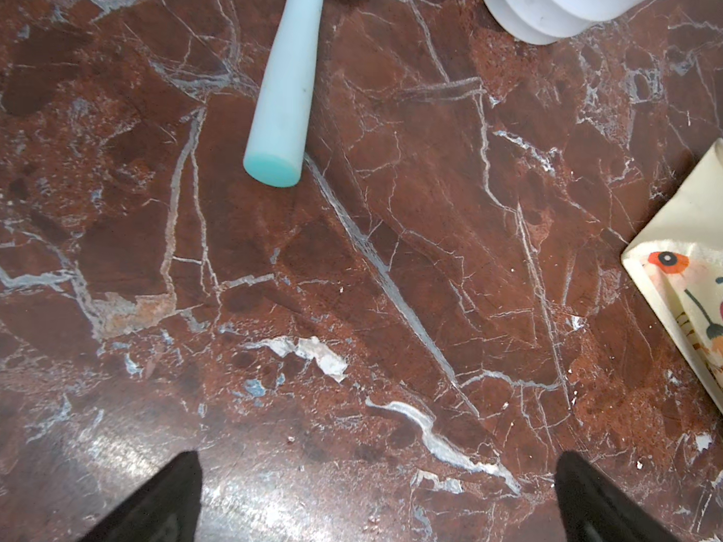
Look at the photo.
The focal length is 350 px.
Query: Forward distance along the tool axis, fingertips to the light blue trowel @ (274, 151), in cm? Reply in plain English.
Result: Along the gripper's pointing direction, the light blue trowel @ (274, 151) lies ahead of the fingertips by 9.7 centimeters.
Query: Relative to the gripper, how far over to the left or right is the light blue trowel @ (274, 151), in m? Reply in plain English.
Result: The side offset from the fingertips to the light blue trowel @ (274, 151) works out to 0.047 meters to the left.
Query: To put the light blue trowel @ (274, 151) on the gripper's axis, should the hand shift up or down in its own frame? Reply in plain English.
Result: For pointing at the light blue trowel @ (274, 151), the required vertical shift in the tool frame is up.
